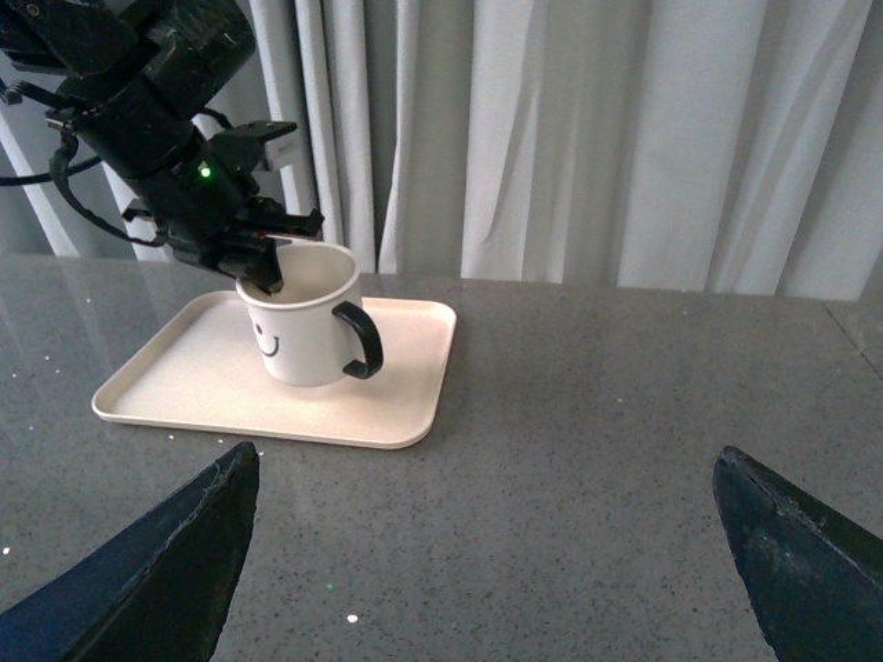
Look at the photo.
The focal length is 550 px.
fingertip distance (the mug): 33.1 cm.
